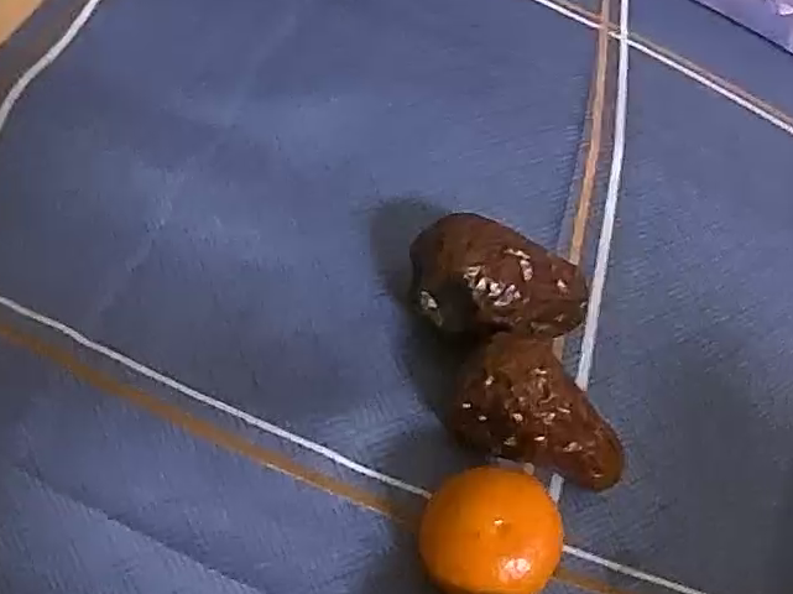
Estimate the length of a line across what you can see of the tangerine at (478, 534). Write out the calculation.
Real size ~ 3.6 cm
Endpoints: (418, 532), (563, 538)
Size in pixels = sqrt((563 - 418)**2 + (538 - 532)**2) = 145 px
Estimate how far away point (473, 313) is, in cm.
20.1
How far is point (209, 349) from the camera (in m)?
0.21
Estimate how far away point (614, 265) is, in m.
0.24
